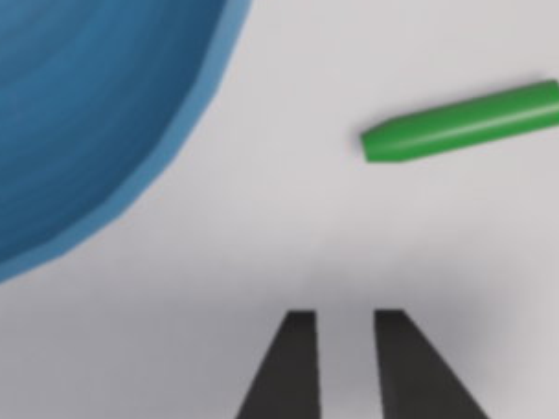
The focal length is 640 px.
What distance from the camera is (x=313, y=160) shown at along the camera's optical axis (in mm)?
142

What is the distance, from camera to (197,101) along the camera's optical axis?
87 mm

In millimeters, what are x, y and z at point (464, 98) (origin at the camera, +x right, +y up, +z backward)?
(39, 24, -135)

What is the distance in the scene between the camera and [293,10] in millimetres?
127

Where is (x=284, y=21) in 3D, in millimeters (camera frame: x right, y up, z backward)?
(1, 37, -128)

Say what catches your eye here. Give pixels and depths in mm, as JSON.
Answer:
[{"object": "plug", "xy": [488, 118], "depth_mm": 127}]

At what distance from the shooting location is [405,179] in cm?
14.4

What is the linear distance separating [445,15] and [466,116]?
0.020 m

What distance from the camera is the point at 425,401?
0.384 ft

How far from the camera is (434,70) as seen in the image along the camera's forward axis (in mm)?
132

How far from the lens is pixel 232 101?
0.447 ft

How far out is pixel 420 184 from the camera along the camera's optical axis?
0.145m
